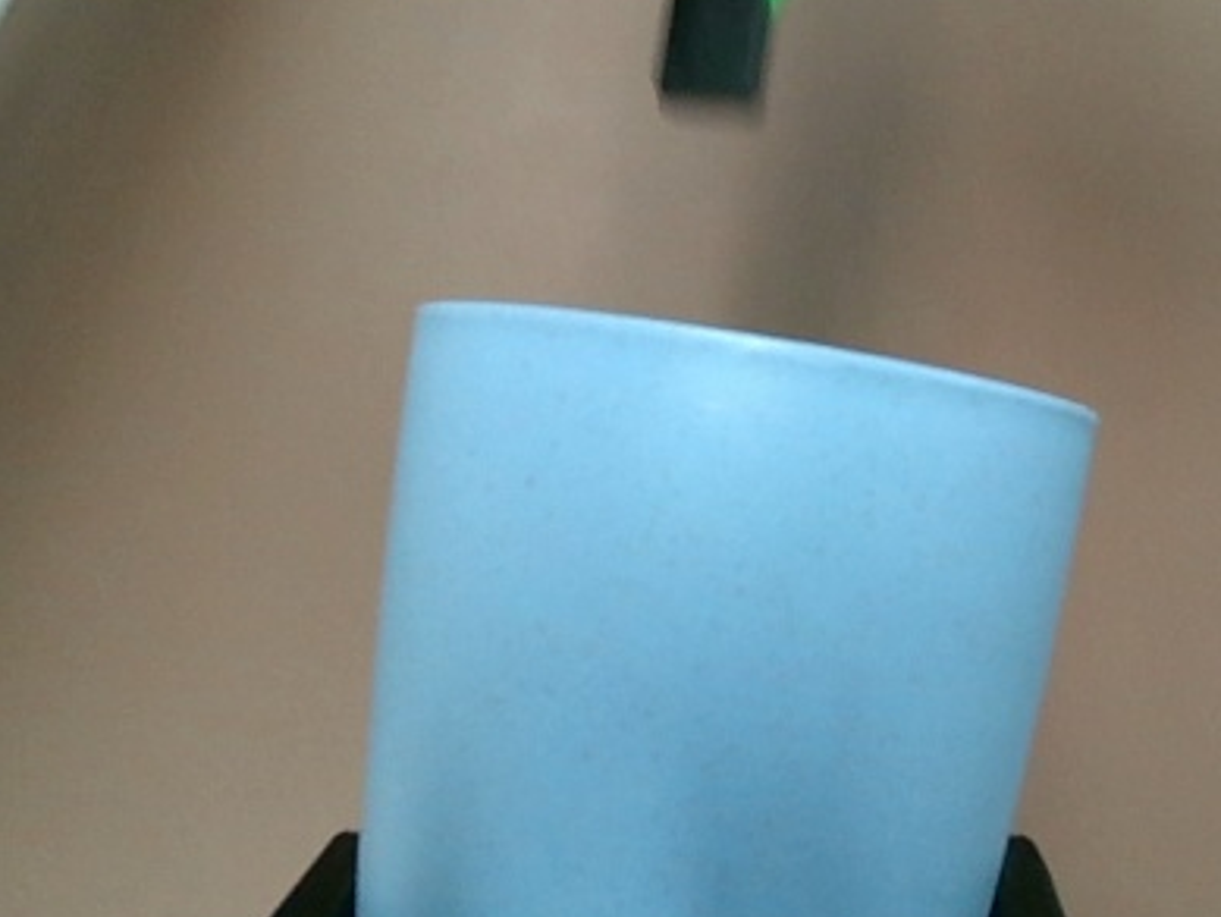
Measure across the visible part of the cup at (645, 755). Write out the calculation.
Physical size ≈ 6.4 cm
Edge pixels: (374, 721), (1015, 802)
Size in the image = √((1015 - 374)² + (802 - 721)²) = 646 px
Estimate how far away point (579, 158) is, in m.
0.653
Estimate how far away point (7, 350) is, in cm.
54.7
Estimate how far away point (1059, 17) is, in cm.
76.8
